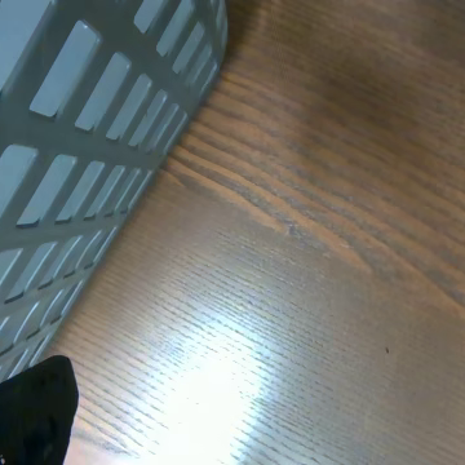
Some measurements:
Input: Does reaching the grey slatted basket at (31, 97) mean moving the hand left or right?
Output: left
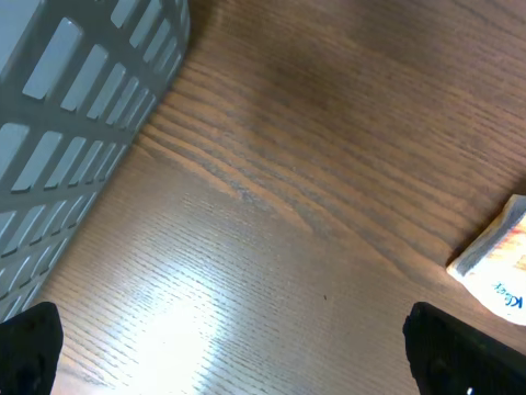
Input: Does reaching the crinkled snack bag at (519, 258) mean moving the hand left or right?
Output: right
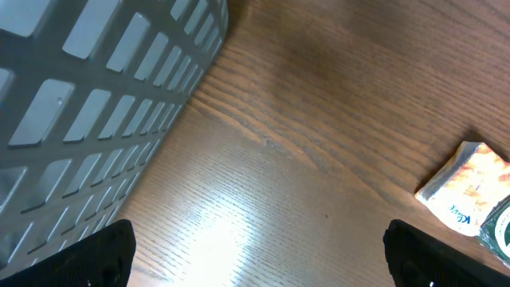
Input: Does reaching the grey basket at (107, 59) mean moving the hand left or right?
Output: left
